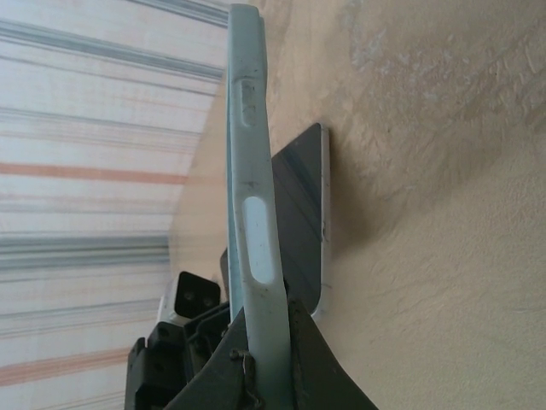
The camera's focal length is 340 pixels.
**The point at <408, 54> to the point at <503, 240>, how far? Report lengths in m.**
0.111 meters

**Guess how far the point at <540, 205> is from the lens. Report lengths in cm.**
12.8 centimeters

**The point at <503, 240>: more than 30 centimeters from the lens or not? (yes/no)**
no

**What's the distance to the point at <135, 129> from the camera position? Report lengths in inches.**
21.5 inches

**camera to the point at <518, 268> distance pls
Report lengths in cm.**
13.4 centimeters

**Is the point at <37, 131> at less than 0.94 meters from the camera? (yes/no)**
yes

